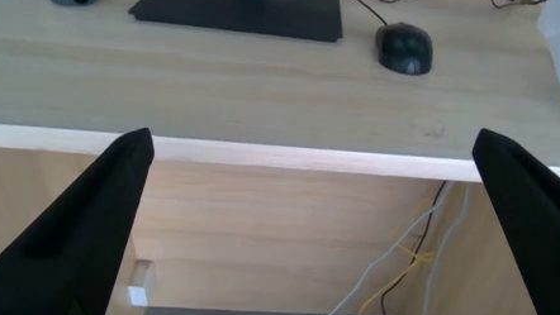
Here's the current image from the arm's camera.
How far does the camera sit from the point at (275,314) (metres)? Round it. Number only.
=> 1.13
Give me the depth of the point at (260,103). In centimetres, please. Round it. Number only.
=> 31
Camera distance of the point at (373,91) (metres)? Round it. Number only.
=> 0.35
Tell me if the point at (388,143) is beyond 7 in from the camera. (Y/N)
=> Y.
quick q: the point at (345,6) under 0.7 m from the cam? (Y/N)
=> Y.
